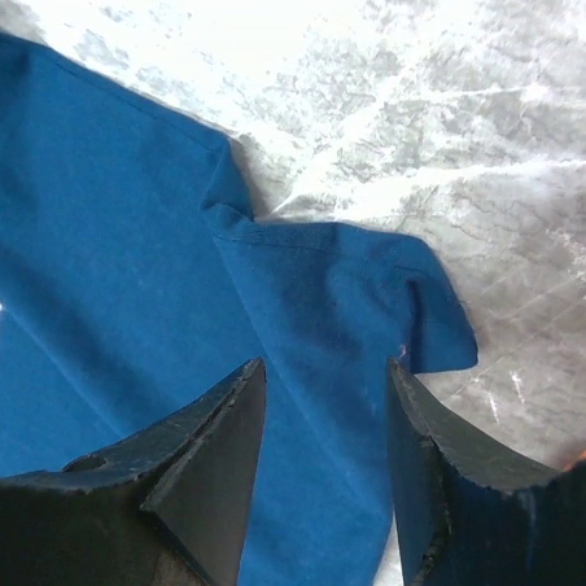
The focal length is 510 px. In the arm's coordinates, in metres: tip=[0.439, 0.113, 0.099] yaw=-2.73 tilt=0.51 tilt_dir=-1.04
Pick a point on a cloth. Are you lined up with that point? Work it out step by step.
Cloth: at (87, 201)
Going straight down, the gripper lands at: (342, 289)
Gap right in the picture ≈ -0.110 m
Gap up in the picture ≈ 0.036 m
Picture right, in the arm's axes = (cos(yaw), sin(yaw)) = (cos(-2.73), sin(-2.73)) = (-0.916, -0.400)
Picture up, in the arm's axes = (-sin(yaw), cos(yaw)) = (0.400, -0.916)
Move = gap right × picture right + gap up × picture up = -0.110 × (-0.916, -0.400) + 0.036 × (0.400, -0.916) = (0.115, 0.011) m
Target = tip + move = (0.439, 0.113) + (0.115, 0.011) = (0.554, 0.124) m
Length of the move = √(0.115² + 0.011²) = 0.116 m
Lined up (within 0.02 m)? 0.116 ≥ 0.02, so no
